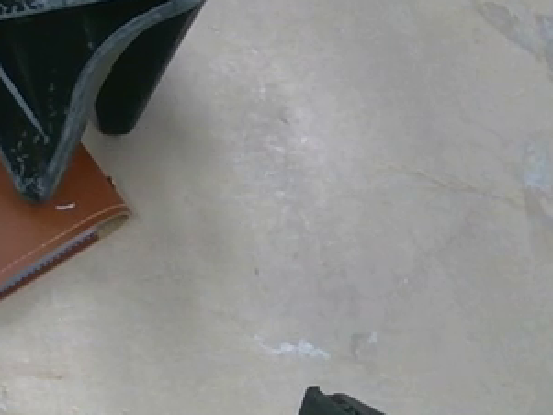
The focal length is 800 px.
Give me the range from the camera to the point at (469,353). (in centimetres) A rough figure will do.
Answer: 34 cm.
What is the distance between the camera and the point at (8,360)? (in centimetres) A rough figure will do.
Answer: 30 cm.
Which one is closer up, the point at (158,160) or the point at (41,210)?
Answer: The point at (41,210).
From the camera, how far is the point at (441,13)? (in centimetres) A rough figure will do.
Answer: 40 cm.
What distance is the point at (546,48) from the camera at? (in centimetres) A rough figure will do.
Answer: 41 cm.
